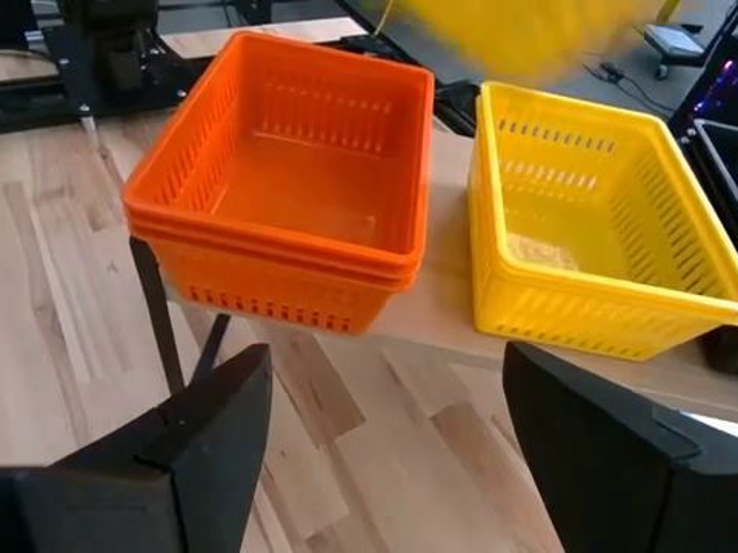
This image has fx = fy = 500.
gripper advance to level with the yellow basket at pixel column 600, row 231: 20.7 cm
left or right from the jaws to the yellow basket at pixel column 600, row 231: Right
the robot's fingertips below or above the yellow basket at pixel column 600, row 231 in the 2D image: Below
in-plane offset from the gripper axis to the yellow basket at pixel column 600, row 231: Right 14.8 cm, then down 2.8 cm
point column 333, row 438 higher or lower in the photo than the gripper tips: Lower
